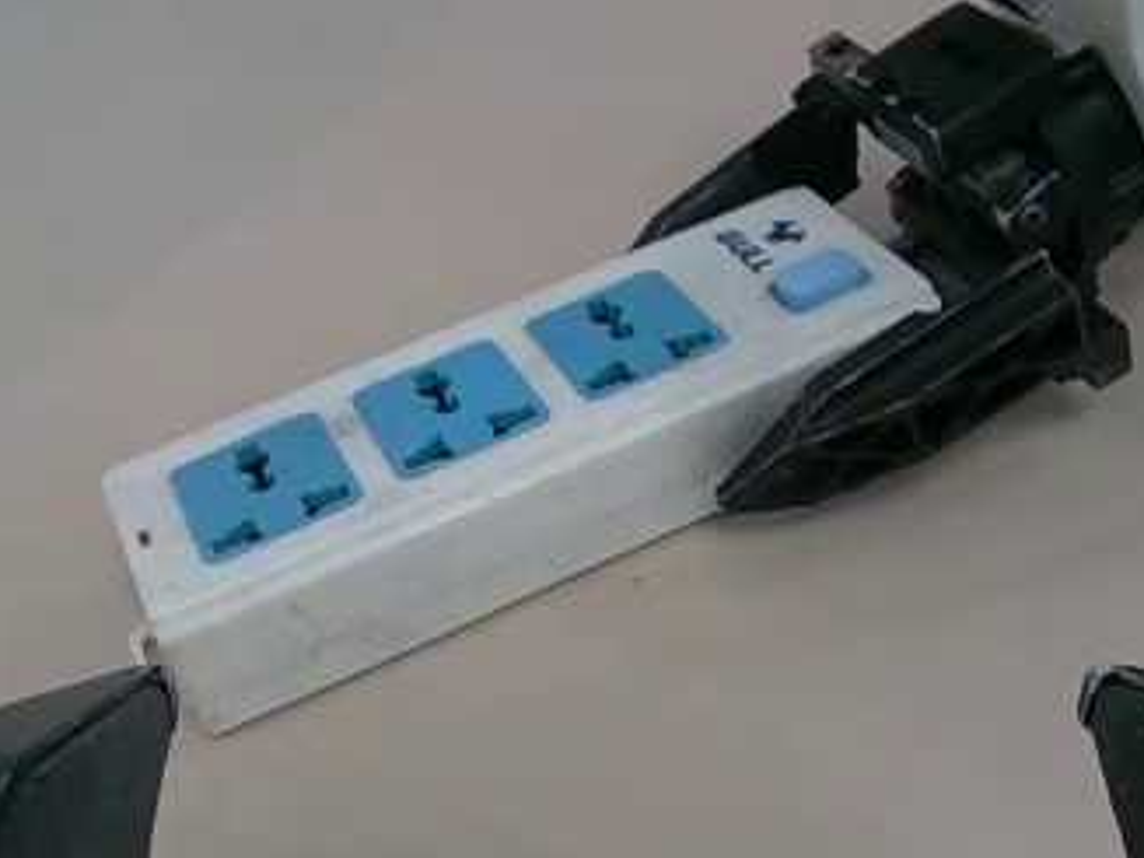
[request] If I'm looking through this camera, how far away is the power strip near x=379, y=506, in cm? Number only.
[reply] 26.8
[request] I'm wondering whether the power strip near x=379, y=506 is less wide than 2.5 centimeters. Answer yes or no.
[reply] No
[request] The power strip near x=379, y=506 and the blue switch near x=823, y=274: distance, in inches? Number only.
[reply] 4.1
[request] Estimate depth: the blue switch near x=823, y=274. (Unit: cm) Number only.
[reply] 28.8
